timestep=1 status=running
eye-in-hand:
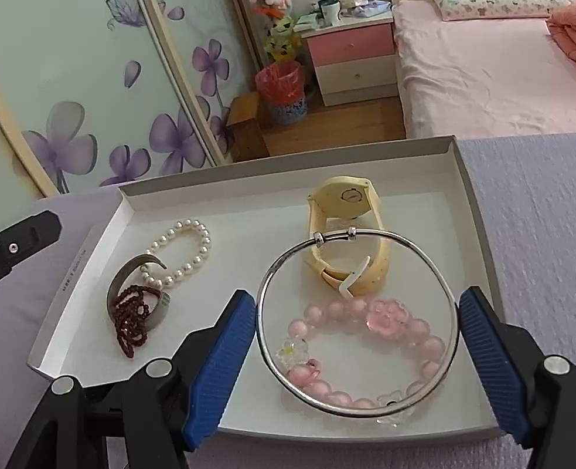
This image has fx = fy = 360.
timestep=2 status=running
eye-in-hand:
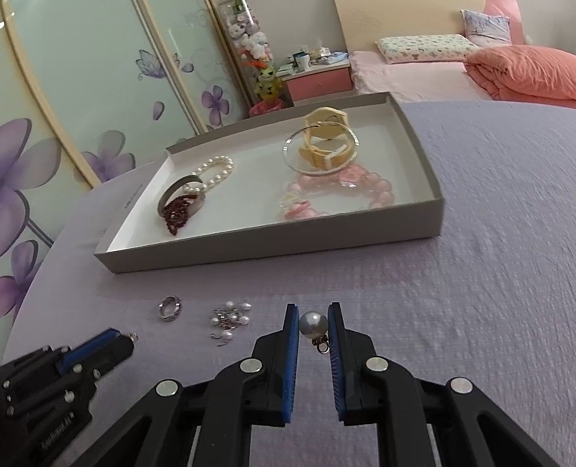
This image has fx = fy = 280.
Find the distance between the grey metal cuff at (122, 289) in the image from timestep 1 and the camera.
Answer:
Around 11.4 inches.
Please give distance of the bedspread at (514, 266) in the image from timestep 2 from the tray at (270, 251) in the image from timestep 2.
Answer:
Around 6.8 inches.
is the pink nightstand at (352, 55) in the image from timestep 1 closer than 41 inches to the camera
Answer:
Nope.
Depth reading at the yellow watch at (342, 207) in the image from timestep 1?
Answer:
Around 9.8 inches.
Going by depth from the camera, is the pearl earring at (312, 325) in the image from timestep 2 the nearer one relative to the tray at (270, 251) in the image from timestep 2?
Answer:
Yep.
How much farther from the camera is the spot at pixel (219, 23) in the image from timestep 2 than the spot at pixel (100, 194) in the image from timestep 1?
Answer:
46.8 inches.
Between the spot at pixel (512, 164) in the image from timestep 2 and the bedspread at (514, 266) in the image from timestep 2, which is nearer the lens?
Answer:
The bedspread at (514, 266) in the image from timestep 2.
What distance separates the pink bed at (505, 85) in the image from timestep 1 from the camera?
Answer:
Around 33.2 inches.
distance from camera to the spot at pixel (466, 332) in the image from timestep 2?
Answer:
Around 4.8 inches.
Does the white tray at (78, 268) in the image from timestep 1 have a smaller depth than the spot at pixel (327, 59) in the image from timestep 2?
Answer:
Yep.
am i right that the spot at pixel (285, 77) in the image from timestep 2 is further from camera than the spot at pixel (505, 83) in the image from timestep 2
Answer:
Yep.
